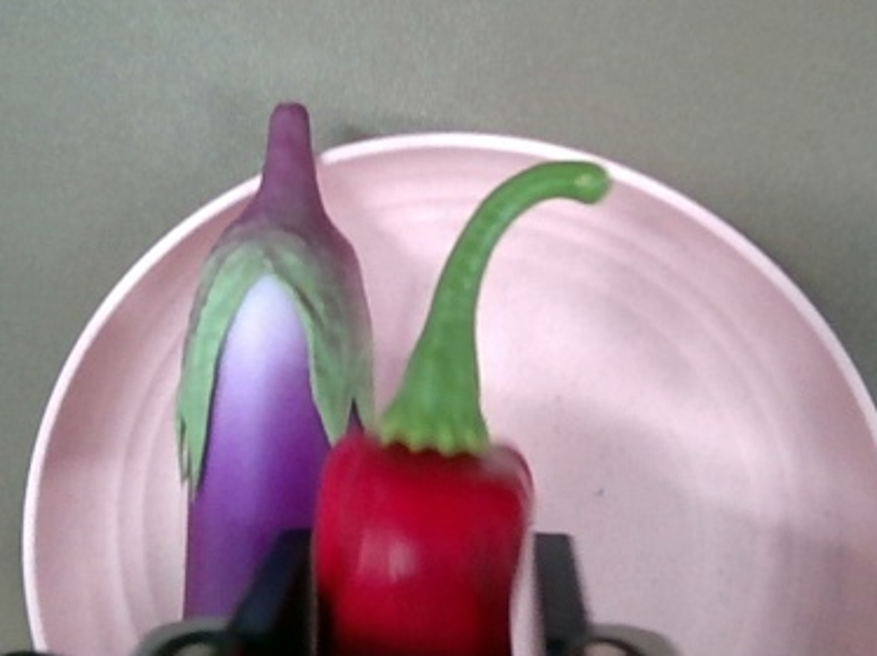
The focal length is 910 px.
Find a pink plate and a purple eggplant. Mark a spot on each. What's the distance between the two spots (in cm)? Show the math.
Pink plate: at (688, 411), depth: about 21.2 cm
Purple eggplant: at (275, 376), depth: about 17.2 cm
Offset in the image plane: about 8.8 cm
Depth offset = 21.2 - 17.2 = 4.0 cm
Straight-line distance = sqrt(offset in the image plane^2 + depth offset^2) = sqrt(8.8^2 + 4.0^2) = 9.7 cm
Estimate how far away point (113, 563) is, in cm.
22.1
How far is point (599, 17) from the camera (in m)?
0.215
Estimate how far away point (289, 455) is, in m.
0.171
